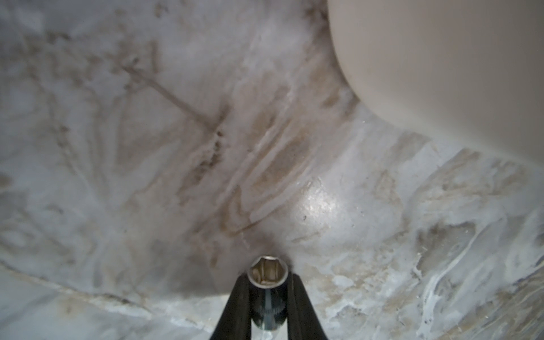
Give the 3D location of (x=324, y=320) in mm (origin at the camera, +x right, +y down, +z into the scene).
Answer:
(32, 78, 111)

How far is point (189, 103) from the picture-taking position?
0.067 m

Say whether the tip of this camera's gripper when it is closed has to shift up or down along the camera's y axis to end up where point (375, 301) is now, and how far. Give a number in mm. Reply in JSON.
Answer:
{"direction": "down", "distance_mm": 18}

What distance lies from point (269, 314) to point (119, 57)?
0.103 metres

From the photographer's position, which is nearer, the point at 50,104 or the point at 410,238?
the point at 50,104

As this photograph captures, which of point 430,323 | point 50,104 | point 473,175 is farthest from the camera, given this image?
point 430,323

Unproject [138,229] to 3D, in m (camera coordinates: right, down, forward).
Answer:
(-0.055, 0.021, 0.080)

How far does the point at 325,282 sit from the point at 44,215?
4.99 inches

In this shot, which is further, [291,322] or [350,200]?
[350,200]

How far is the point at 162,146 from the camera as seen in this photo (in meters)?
0.070

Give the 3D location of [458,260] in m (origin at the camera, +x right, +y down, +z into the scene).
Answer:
(0.107, 0.044, 0.107)

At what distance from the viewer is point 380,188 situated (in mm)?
86

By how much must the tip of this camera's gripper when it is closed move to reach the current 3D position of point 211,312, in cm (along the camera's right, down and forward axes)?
(-3.0, 1.6, 0.4)

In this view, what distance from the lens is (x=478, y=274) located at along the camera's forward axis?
4.45 inches

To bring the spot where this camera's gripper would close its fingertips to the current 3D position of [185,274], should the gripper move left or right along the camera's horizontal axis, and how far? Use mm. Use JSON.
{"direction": "left", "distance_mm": 40}

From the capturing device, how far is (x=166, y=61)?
0.062m

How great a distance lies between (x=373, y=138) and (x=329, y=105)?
0.023m

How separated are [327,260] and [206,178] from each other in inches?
2.73

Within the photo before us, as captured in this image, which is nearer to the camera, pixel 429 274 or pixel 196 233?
pixel 196 233

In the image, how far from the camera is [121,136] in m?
0.068

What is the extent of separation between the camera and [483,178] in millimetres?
91

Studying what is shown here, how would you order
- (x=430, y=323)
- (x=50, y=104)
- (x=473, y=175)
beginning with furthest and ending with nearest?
1. (x=430, y=323)
2. (x=473, y=175)
3. (x=50, y=104)

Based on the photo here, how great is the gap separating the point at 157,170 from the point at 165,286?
5.5 cm

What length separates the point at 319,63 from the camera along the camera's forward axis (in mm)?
67

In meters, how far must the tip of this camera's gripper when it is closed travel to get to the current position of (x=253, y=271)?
0.013

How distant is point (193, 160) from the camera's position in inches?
2.89
